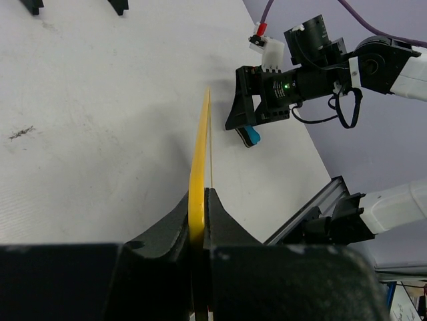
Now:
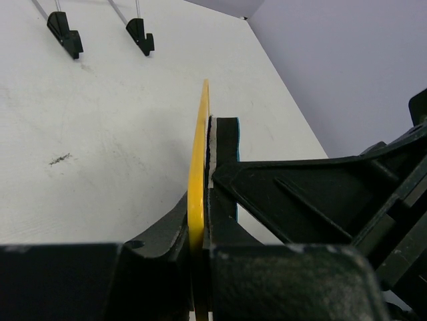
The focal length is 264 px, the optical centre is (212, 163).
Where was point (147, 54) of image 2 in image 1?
[120, 13]
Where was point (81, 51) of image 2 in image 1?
[42, 5]
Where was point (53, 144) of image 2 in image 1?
[13, 116]
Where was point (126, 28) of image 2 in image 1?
out of view
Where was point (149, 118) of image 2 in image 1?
[123, 88]
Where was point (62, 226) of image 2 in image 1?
[27, 206]
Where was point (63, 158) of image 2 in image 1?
[25, 131]
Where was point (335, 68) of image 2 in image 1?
hidden
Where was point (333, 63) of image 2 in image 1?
hidden
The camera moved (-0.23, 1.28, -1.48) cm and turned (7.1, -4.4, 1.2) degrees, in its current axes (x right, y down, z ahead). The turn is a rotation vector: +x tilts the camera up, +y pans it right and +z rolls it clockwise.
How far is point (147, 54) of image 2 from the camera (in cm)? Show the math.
Match in image 1: (120, 13)
Lens distortion: small
Corrected for the turn = (120, 13) rotated by (-7.1, 4.4, -1.2) degrees = (144, 58)
Parallax in y = 58 - 54 = 4 px, too small to triangulate
Depth by eye ≈ 50.6 cm
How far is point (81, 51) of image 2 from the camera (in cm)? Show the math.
Match in image 1: (42, 5)
Lens distortion: small
Corrected for the turn = (42, 5) rotated by (-7.1, 4.4, -1.2) degrees = (76, 55)
Parallax in x = 76 - 81 = -5 px, too small to triangulate
Depth by eye ≈ 40.0 cm
